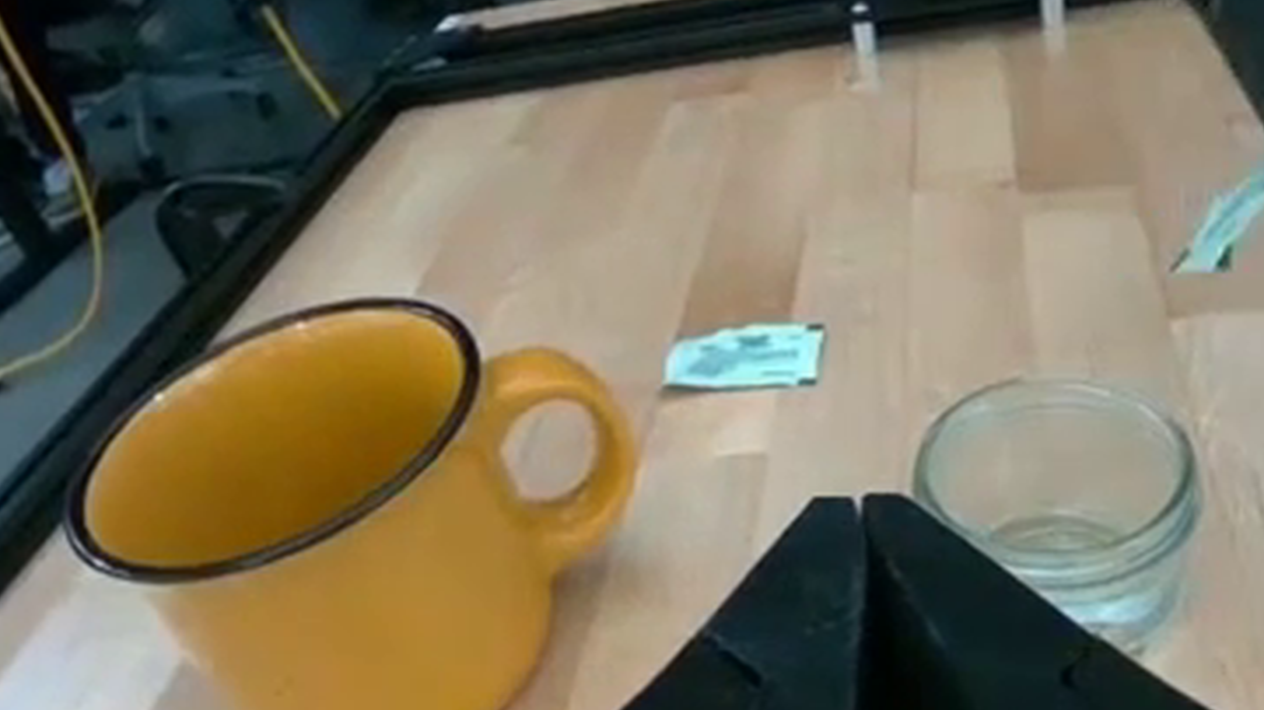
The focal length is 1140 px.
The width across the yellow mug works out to thirteen centimetres.
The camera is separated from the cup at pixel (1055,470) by thirty-three centimetres.
